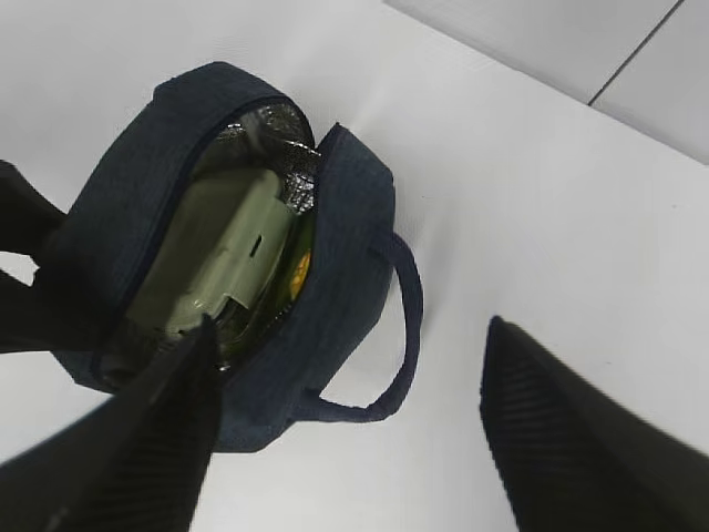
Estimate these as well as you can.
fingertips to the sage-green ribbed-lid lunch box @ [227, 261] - 26.5 centimeters
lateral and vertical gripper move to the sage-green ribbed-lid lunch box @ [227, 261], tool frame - left 8.0 centimeters and down 9.0 centimeters
